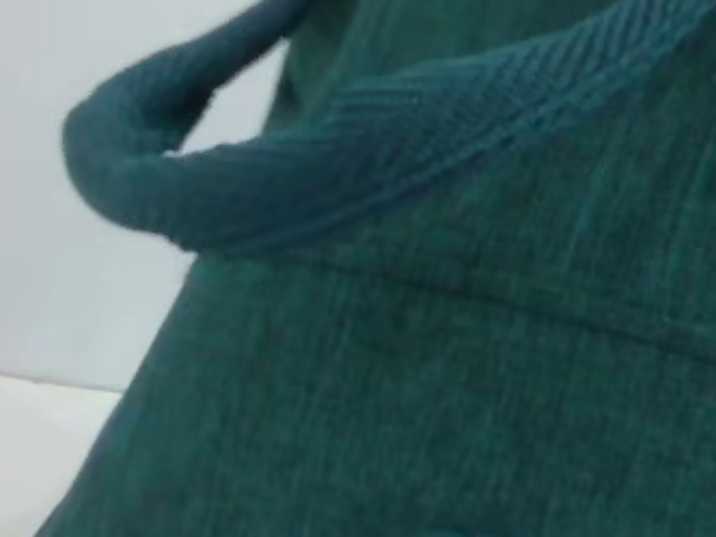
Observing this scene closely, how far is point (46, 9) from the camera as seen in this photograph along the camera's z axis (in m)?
0.399

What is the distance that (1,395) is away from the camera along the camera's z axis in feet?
1.482

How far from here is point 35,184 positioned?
0.430 metres

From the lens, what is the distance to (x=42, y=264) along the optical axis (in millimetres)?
449

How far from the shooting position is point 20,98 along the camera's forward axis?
0.409 metres

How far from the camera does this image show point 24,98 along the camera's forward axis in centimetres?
41.1

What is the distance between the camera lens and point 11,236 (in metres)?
0.435

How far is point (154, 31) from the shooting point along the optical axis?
0.428m
